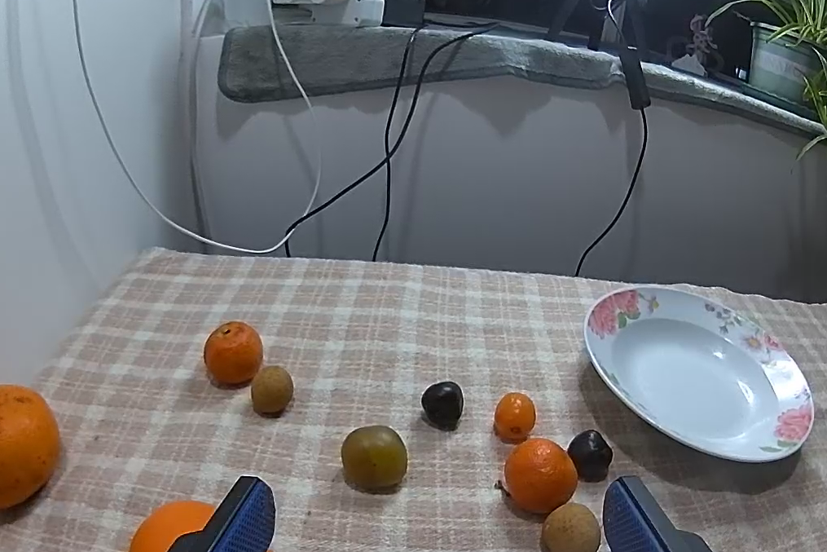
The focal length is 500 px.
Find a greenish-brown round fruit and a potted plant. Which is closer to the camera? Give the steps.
Greenish-brown round fruit: at (374, 456), depth ≈ 24.1 cm
Potted plant: at (804, 40), depth ≈ 42.7 cm
Compare the depths: 24.1 < 42.7
Closer to the camera: greenish-brown round fruit
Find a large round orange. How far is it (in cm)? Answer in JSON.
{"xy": [16, 430], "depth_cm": 19.0}
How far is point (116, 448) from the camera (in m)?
0.25
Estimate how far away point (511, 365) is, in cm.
33.8
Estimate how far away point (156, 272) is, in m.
0.39
